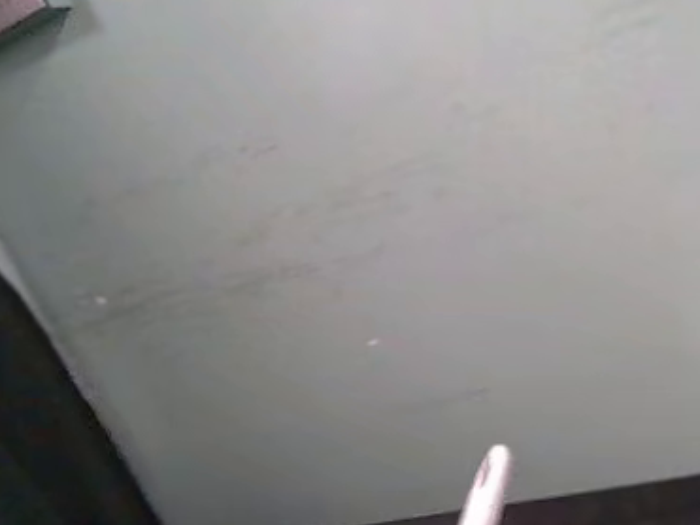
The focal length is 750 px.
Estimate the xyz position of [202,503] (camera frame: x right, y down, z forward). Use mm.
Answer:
(-202, 334, 1028)

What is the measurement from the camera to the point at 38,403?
38.28 inches

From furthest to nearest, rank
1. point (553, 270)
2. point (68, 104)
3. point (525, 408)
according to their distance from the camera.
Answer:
point (68, 104) → point (525, 408) → point (553, 270)

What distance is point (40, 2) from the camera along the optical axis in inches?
31.80

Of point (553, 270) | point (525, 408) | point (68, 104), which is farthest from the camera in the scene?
point (68, 104)

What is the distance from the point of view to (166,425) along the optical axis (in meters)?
1.004

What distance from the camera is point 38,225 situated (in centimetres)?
96.3

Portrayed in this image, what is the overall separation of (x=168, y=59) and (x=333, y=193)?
21.8 cm

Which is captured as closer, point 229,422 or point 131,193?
point 131,193

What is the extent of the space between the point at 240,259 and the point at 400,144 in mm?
238

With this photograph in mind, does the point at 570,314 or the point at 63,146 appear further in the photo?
the point at 63,146

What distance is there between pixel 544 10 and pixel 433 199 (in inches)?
8.24

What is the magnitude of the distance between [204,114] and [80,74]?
5.86 inches

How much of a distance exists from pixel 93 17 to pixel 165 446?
0.533 meters

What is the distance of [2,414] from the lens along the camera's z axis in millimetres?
969

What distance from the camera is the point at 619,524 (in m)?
0.431

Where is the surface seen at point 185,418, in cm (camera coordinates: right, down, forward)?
(-21.2, 20.5, 98.7)

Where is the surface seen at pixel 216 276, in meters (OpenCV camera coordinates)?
(-0.154, 0.019, 0.899)

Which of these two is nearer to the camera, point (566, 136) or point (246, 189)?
point (566, 136)

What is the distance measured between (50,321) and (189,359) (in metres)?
0.199

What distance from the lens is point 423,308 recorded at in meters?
0.820

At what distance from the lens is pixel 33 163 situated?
93.3 centimetres

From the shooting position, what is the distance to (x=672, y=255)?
2.335 feet
